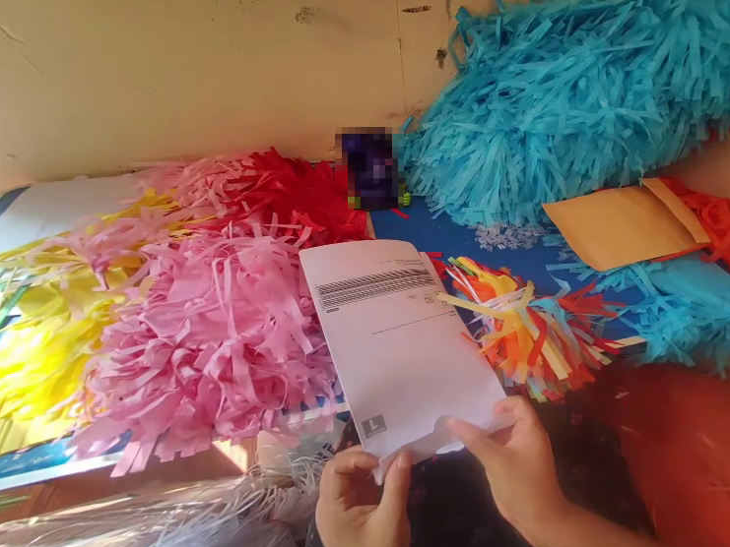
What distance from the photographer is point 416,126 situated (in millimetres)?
562

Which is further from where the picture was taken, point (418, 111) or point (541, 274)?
point (418, 111)

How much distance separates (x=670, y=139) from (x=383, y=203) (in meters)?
0.462

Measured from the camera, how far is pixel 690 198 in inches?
15.29

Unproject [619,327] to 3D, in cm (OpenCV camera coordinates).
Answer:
(32.1, 9.5, 34.4)

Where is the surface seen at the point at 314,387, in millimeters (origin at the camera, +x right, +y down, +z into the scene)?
(-49, 162, 376)

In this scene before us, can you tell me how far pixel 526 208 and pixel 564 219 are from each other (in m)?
0.069

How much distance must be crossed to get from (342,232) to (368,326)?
20.7 centimetres

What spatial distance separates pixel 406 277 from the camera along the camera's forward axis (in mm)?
345

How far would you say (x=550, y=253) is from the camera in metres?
0.427

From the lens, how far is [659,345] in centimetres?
31.6

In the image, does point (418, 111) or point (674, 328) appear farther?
point (418, 111)

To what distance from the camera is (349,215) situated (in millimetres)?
491

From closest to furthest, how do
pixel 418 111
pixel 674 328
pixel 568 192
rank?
pixel 674 328 → pixel 568 192 → pixel 418 111

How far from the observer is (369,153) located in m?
0.484

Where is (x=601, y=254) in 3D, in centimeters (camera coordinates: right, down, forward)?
(34.1, -3.5, 38.6)

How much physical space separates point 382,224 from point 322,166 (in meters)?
0.238

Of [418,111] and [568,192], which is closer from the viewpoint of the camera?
[568,192]

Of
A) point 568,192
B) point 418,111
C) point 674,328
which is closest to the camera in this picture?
point 674,328

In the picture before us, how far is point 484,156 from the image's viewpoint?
43.2 centimetres

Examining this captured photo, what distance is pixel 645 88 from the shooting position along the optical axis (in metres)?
0.301

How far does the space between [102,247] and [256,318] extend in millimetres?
252

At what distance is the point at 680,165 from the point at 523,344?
52.8 cm
